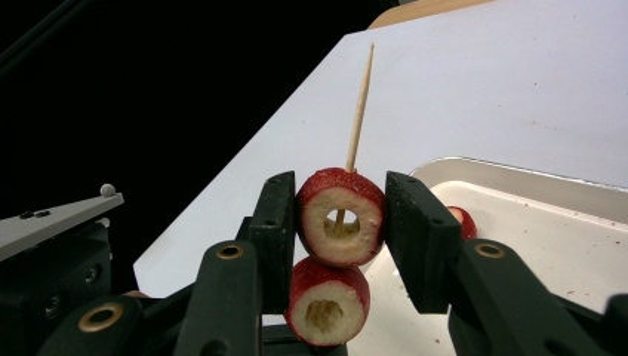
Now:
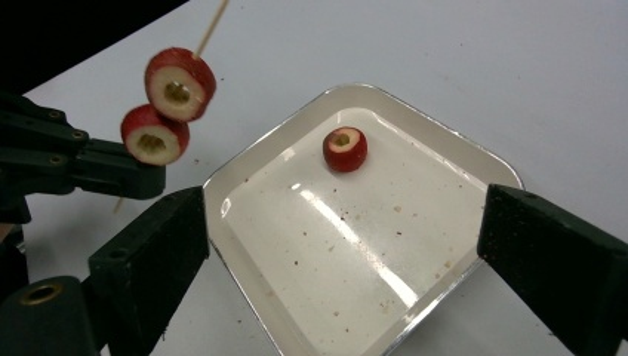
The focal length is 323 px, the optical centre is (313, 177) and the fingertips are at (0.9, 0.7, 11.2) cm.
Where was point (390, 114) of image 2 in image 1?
[486, 180]
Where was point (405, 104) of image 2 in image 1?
[500, 165]
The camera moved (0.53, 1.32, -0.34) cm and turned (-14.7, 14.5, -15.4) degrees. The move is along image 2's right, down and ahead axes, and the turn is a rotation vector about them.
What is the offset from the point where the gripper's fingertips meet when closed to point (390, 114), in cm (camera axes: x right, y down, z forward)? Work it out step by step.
Match in image 1: (486, 180)
Lens distortion: small
With the camera's turn undone = (486, 180) rotated by (14.7, -14.5, 15.4) degrees = (398, 132)
Parallax in y = 132 − 114 = 18 px
Pixels from centre = 132 − 177 = -45 px
Depth = (focal length × move down − pixels from centre × move ahead) ÷ parallax = (323 × 1.32 − (-45) × (-0.34)) ÷ 18 = (426.36 − 15.3) ÷ 18 = 411.06 ÷ 18 = 22.8 cm
Right of the camera = (x − centre x) × depth ÷ focal length = (390 − 313) × 22.8 ÷ 323 = 5.4 cm
Down from the camera = (y − centre y) × depth ÷ focal length = (114 − 177) × 22.8 ÷ 323 = -4.4 cm
From the fingertips = (right, down, depth) − fingertips = (5.4, -4.4, 22.8) − (0.9, 0.7, 11.2) = (4.5, -5.1, 11.6) cm
Between the fingers? no
